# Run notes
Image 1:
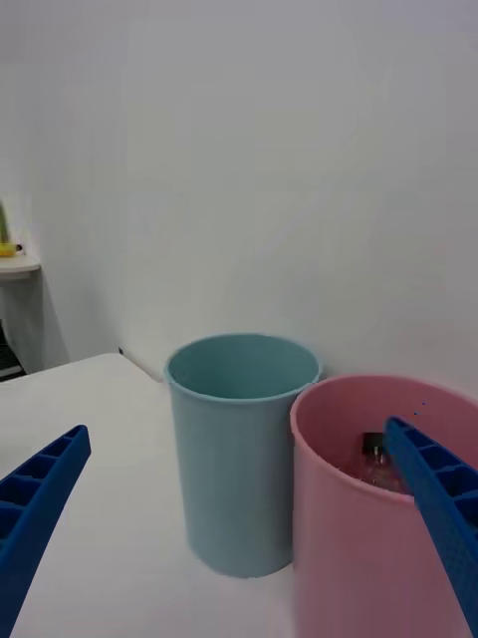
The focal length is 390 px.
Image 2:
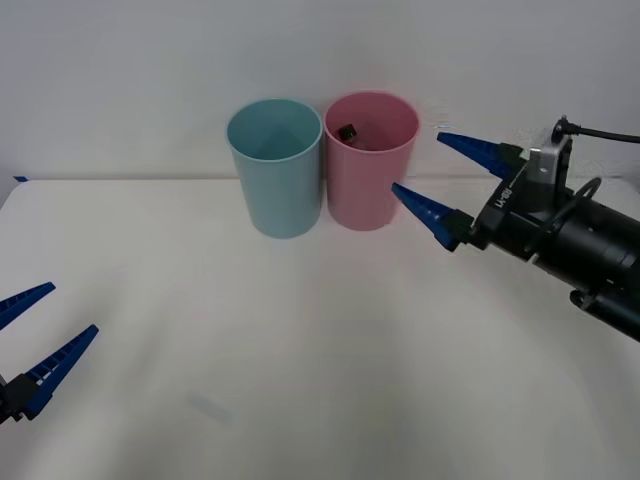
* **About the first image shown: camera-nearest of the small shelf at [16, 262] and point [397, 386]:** Point [397, 386]
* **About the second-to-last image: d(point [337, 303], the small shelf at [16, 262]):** 1522 mm
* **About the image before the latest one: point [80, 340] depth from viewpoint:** 1312 mm
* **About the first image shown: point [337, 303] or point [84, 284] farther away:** Point [84, 284]
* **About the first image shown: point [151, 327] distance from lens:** 832 mm
